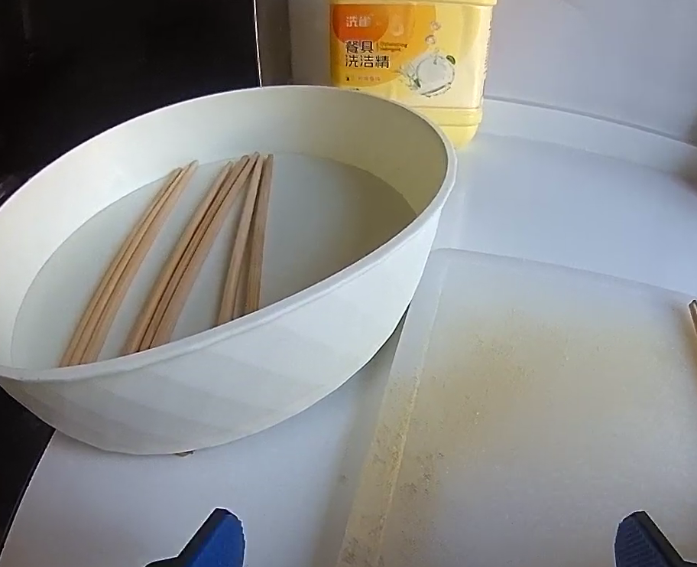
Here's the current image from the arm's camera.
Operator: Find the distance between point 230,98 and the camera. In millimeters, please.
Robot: 350 mm
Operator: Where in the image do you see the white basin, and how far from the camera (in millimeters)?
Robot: 247,361, 150 mm
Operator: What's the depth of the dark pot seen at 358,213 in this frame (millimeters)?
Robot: No dark pot in this image
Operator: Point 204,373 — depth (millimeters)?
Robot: 143 mm
